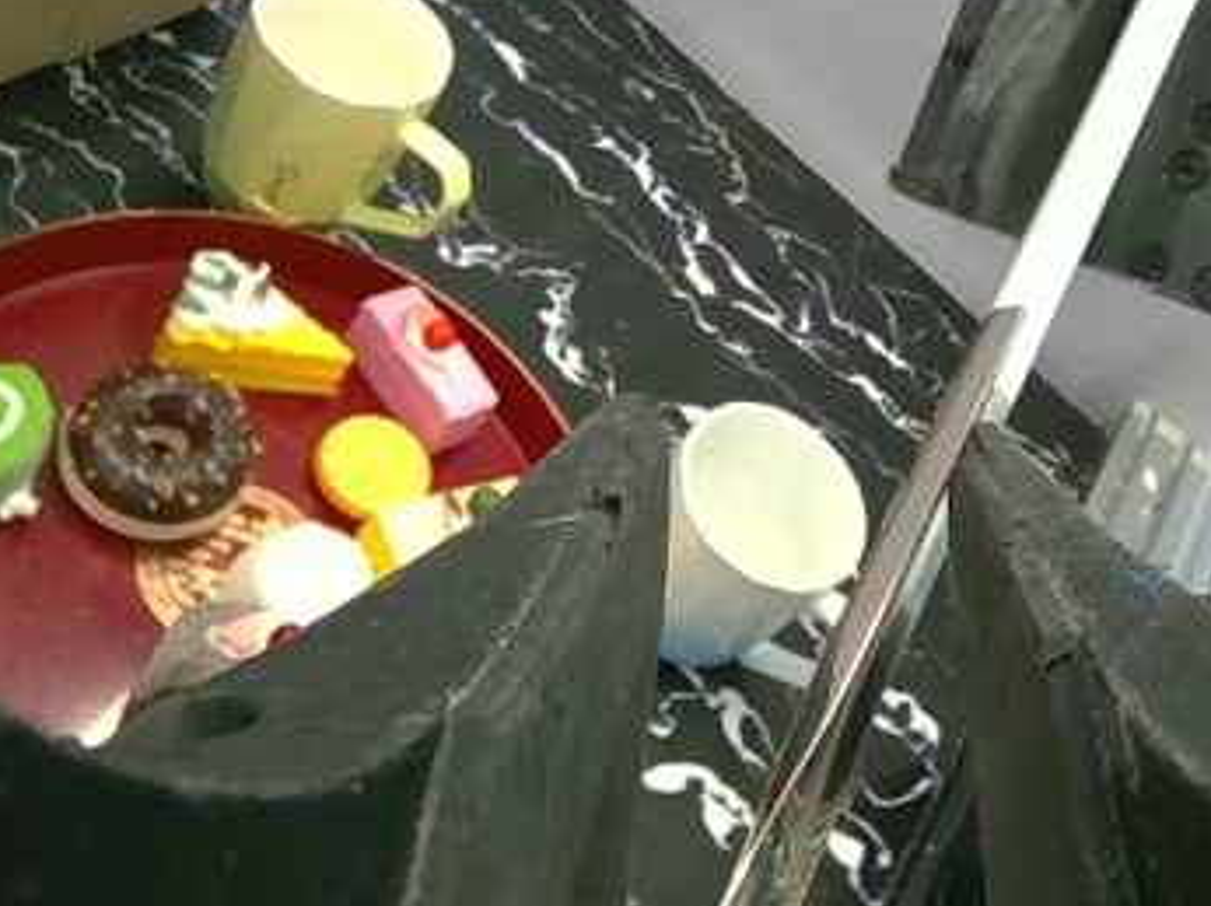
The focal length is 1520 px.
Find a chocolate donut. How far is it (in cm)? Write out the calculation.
Position in the image: (159, 435)
Edge pixels: (74, 409), (240, 492)
Span in pixels = √((240 − 74)² + (492 − 409)²) = 186 px
True span ≈ 6.5 cm
Distance from the camera = focal length × true span / span in pixels = 1520 × 6.5 / 186 = 53.1 cm
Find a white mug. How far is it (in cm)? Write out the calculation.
Position in the image: (764, 498)
Edge pixels: (759, 640), (776, 406)
Span in pixels = √((776 − 759)² + (640 − 406)²) = 235 px
True span ≈ 9.8 cm
Distance from the camera = focal length × true span / span in pixels = 1520 × 9.8 / 235 = 63.4 cm
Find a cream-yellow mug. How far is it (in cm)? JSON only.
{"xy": [334, 78], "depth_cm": 63.7}
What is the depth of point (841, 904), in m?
0.63
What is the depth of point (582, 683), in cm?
10.5
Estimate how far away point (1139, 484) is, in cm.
91.6
